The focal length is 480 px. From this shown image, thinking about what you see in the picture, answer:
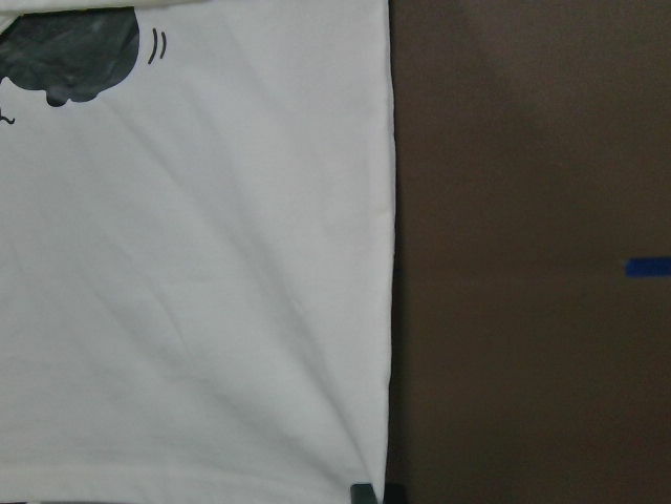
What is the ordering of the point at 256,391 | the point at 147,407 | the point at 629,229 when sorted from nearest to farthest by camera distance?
the point at 629,229 → the point at 256,391 → the point at 147,407

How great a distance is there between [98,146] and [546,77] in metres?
0.26

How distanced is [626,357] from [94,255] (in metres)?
0.30

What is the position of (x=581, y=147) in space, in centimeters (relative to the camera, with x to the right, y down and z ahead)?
(12.1, -5.1, 24.0)

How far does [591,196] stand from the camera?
0.24 metres

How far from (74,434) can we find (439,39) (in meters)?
0.31

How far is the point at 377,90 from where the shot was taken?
253 mm

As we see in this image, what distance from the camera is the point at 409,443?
276 mm

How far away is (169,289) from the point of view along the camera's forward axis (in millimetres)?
287

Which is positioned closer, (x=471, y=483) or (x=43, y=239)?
(x=471, y=483)

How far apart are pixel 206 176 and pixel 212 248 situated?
4.1 cm

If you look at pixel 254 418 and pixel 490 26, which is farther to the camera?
pixel 254 418

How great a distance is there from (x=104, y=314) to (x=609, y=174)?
292 mm

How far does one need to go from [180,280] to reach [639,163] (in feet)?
0.82

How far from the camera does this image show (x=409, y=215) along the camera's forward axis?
272mm

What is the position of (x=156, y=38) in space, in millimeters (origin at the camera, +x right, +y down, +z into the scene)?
(-105, -124, 283)

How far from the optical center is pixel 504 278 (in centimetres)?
25.5

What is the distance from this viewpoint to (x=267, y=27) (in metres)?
0.26

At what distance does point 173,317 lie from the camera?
0.927 ft

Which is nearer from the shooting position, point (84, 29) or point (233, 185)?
point (233, 185)

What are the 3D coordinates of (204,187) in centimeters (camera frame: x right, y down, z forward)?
(-7.6, -3.6, 27.9)

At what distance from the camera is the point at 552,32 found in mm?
234

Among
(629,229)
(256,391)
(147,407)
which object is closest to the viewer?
(629,229)
